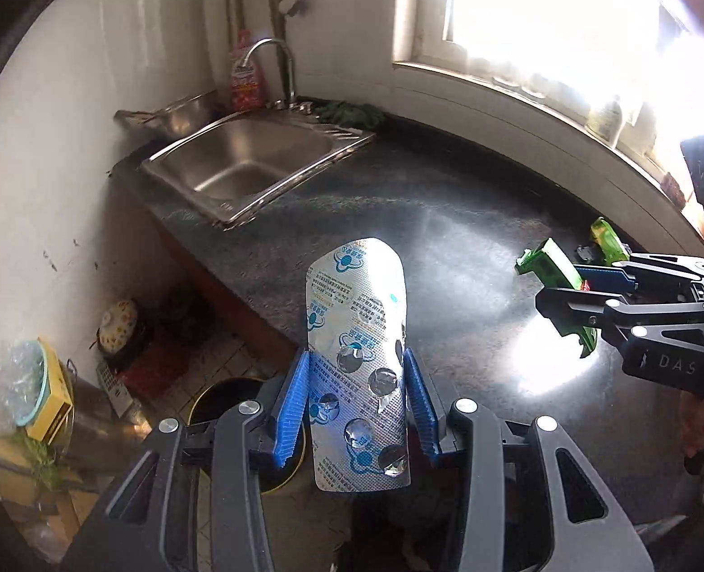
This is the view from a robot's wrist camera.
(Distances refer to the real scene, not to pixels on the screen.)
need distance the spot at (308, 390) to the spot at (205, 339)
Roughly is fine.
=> Approximately 1.16 metres
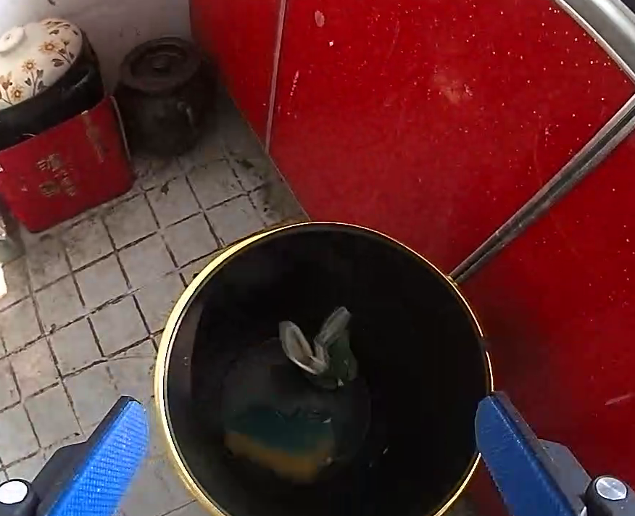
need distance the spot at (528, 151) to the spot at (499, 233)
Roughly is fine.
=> Approximately 0.09 metres
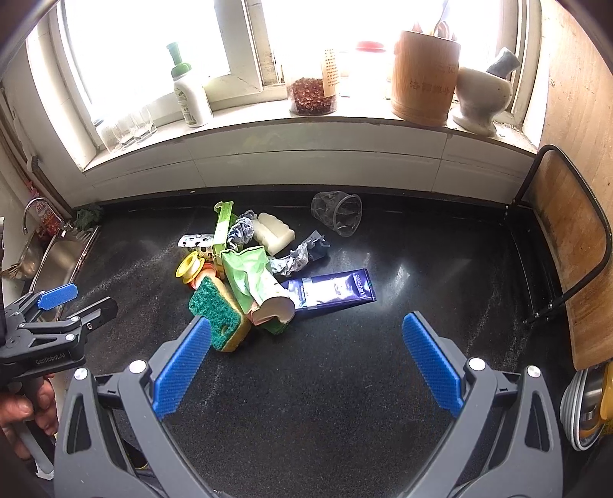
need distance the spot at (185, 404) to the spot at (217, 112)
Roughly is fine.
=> Approximately 0.52 metres
